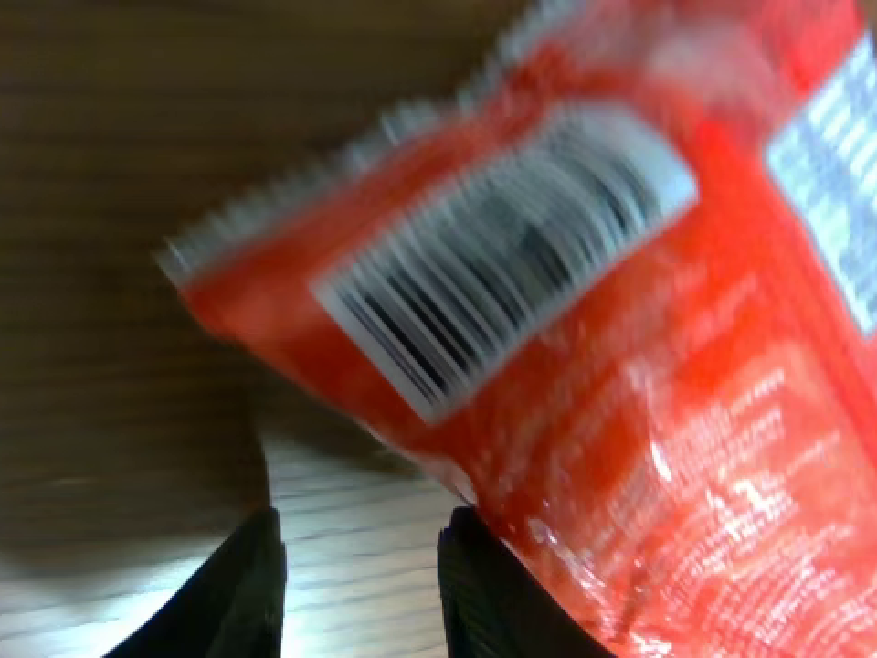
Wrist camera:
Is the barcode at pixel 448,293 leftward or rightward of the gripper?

right

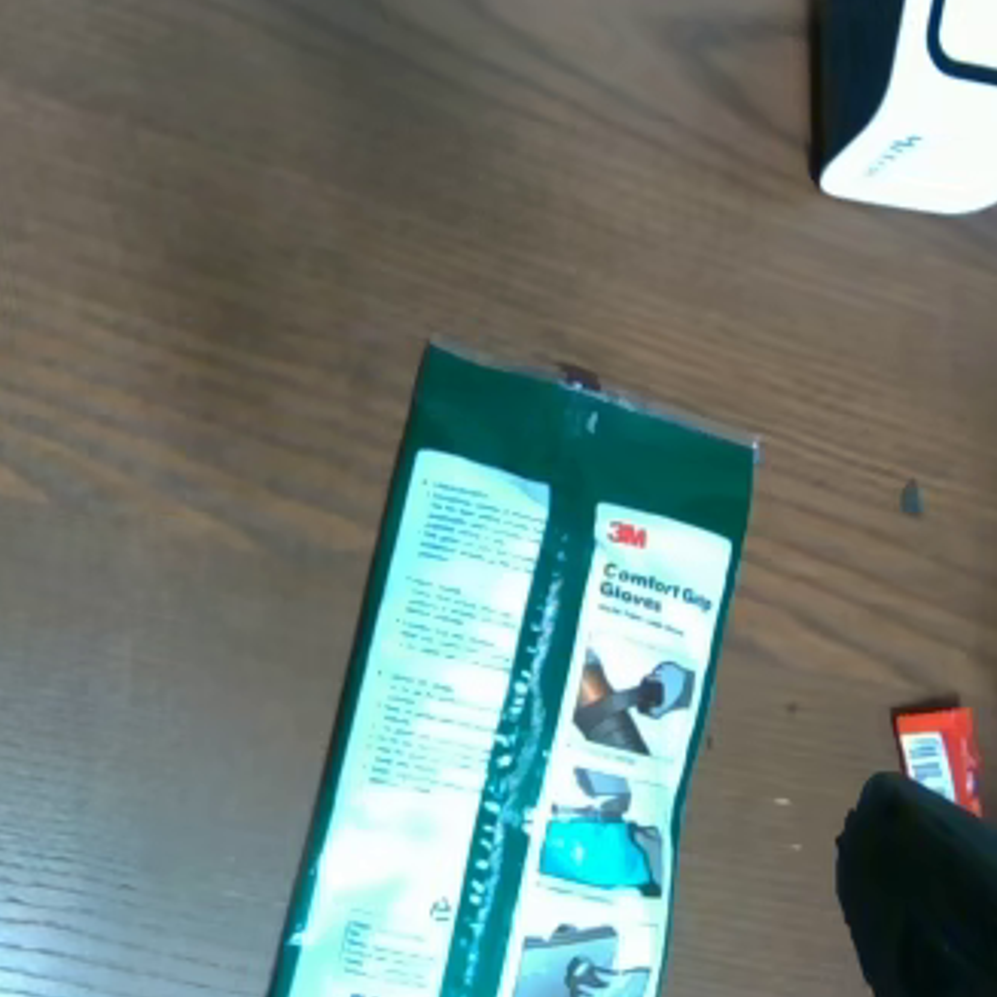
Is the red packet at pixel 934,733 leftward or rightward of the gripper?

right

